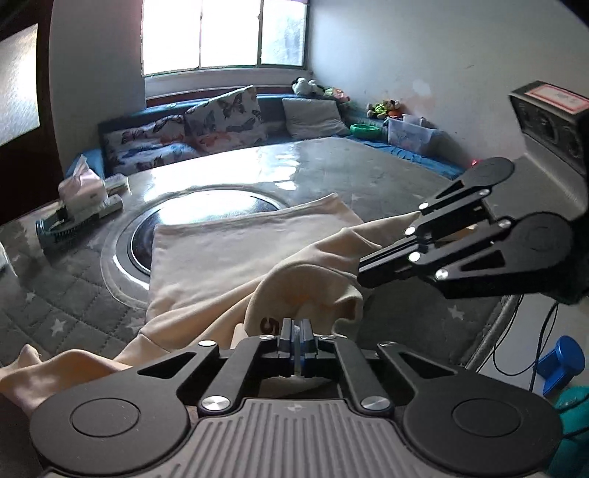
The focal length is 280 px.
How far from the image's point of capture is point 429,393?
2.43 inches

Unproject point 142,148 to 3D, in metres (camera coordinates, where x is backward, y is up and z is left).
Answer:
(-1.525, 0.741, 1.034)

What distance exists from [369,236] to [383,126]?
2331 mm

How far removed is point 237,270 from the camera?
29.9 centimetres

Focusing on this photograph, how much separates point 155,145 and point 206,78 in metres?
1.24

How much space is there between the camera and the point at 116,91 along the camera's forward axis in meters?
1.42

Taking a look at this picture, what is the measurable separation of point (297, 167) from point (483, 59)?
6.795ft

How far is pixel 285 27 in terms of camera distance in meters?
2.43

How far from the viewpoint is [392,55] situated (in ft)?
6.32

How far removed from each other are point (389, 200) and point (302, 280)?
31.3cm

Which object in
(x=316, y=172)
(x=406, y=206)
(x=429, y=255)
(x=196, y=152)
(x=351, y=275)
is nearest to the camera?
(x=429, y=255)

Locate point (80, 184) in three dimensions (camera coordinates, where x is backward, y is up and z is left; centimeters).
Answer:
(-36.6, 13.3, 38.7)

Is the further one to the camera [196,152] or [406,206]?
[196,152]

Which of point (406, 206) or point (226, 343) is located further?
point (406, 206)

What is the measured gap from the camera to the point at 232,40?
7.325 feet

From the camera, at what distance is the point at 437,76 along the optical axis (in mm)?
1691

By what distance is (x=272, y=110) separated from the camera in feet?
7.03

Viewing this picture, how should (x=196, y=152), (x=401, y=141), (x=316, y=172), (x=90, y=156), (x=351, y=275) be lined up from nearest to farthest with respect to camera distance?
(x=351, y=275) < (x=316, y=172) < (x=90, y=156) < (x=196, y=152) < (x=401, y=141)

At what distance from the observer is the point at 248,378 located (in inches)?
3.11

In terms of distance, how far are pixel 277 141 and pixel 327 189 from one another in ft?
5.87

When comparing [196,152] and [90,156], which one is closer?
[90,156]

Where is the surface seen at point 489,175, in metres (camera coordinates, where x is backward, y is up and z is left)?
(-0.165, 0.064, -0.149)

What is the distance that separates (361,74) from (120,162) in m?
2.41
